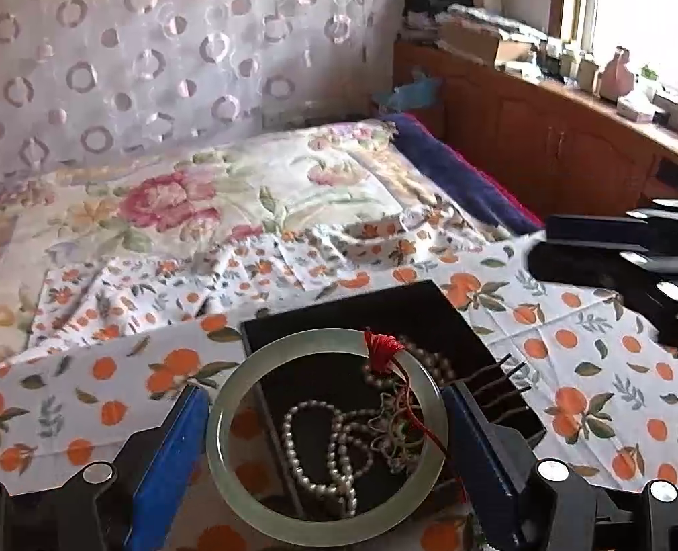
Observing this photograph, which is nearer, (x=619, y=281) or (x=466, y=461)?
(x=466, y=461)

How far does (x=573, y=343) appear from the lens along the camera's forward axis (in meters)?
0.30

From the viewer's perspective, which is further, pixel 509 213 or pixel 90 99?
pixel 90 99

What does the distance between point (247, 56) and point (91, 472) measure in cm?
205.2

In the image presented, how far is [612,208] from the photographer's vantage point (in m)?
1.18

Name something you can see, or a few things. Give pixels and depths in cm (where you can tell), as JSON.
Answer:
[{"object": "orange-print cloth", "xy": [560, 357], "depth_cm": 28.6}, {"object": "red tassel", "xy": [380, 347], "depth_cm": 12.9}, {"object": "black box", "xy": [397, 308], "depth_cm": 26.3}, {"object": "jade bangle", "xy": [326, 530]}, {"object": "pearl strand", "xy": [319, 451]}]

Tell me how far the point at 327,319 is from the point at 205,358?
100 millimetres

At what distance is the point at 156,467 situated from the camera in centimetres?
7.6

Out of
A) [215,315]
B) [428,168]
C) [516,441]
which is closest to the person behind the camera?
[516,441]

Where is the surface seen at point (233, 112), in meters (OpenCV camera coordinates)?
(-0.518, -0.814, 1.902)

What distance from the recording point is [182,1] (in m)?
1.46

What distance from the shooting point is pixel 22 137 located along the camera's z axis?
1.44 meters

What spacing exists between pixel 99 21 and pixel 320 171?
1316mm

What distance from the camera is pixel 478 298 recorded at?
0.34 m

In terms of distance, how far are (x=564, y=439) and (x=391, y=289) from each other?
6.19 inches

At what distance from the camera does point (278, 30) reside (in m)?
1.73

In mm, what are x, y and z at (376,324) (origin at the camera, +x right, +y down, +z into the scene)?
(24, 31, 262)

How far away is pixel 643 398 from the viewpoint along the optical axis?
0.824ft
